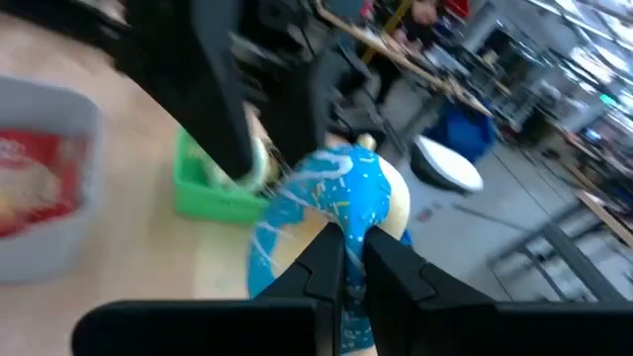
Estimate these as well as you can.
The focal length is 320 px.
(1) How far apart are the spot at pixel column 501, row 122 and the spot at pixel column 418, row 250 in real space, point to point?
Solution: 3.92 meters
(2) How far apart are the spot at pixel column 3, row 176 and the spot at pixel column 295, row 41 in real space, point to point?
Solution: 0.23 meters
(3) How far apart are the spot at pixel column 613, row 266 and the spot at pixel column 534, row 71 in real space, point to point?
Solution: 3.12 meters
